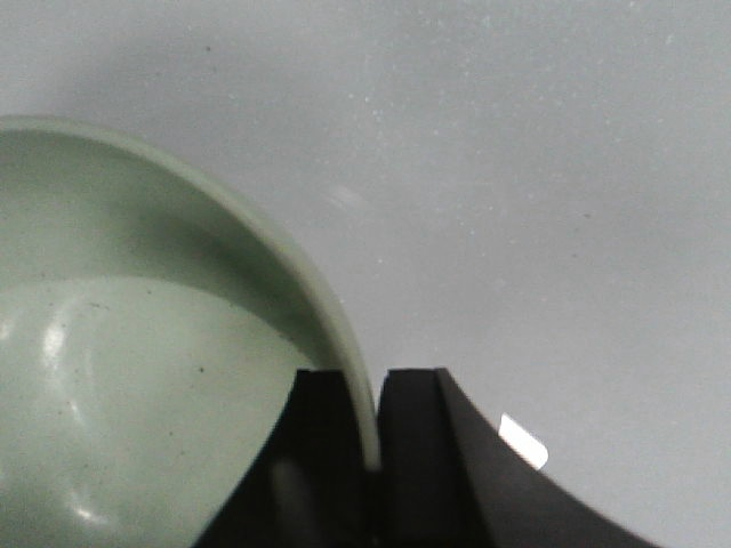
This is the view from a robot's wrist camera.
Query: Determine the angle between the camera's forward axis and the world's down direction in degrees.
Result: 10°
